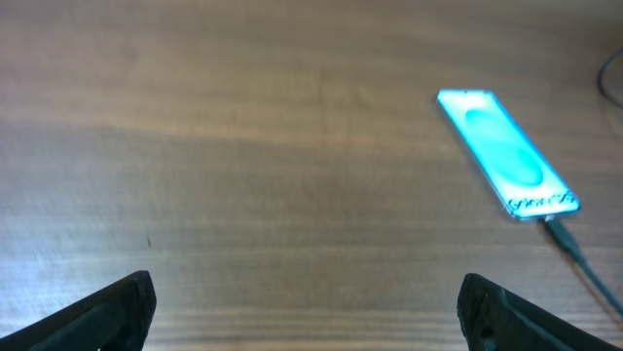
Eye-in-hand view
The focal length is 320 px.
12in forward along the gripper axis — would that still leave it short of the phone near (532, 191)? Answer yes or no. no
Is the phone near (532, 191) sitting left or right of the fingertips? Should be right.
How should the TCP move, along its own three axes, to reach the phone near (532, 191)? Move the gripper 7.0in right, 1.9in down and 5.9in forward.
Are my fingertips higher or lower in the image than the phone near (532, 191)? The fingertips are lower in the image.
